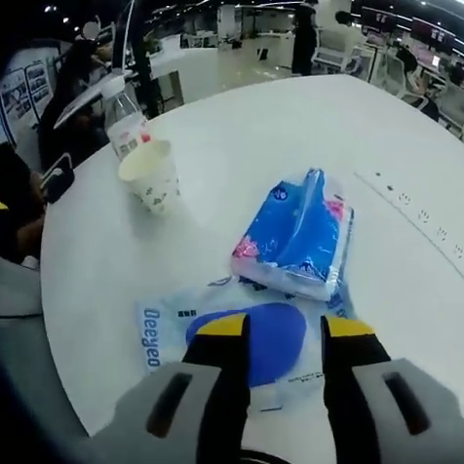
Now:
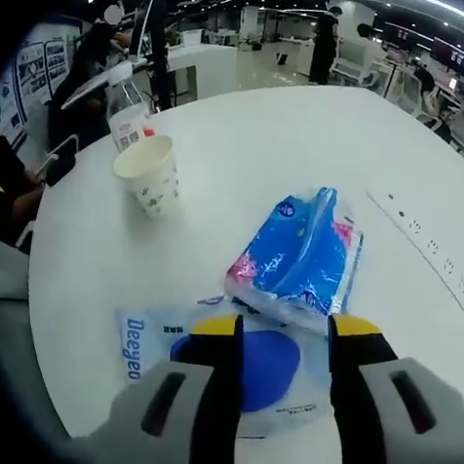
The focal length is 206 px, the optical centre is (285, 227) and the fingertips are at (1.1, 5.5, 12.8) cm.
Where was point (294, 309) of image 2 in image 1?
[295, 278]
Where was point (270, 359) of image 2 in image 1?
[277, 330]
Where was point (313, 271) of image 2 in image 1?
[309, 245]
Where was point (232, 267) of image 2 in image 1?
[235, 249]
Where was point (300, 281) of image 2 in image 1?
[298, 254]
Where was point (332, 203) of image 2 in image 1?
[321, 183]
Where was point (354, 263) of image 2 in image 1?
[347, 235]
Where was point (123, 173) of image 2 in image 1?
[128, 176]
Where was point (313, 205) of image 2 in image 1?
[303, 187]
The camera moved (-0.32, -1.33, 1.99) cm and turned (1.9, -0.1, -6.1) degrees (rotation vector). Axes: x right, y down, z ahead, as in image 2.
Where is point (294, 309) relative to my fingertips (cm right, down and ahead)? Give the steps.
In image 1: (295, 278)
Lens distortion: too large to triangulate
Estimated depth ≈ 14.4 cm
Right of the camera ≈ 0.6 cm
Down from the camera ≈ 6.1 cm
Offset = (right, down, depth) − fingertips = (0.6, 6.1, 14.4) − (1.1, 5.5, 12.8) = (-0.5, 0.6, 1.6) cm
Would the fingertips close on that exact spot? no
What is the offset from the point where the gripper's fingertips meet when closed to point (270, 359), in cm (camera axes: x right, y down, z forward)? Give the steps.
In image 1: (277, 330)
Lens distortion: too large to triangulate
Estimated depth ≈ 14.2 cm
Right of the camera ≈ -1.2 cm
Down from the camera ≈ 10.7 cm
Offset = (right, down, depth) − fingertips = (-1.2, 10.7, 14.2) − (1.1, 5.5, 12.8) = (-2.3, 5.2, 1.4) cm
Would the fingertips close on that exact spot? no
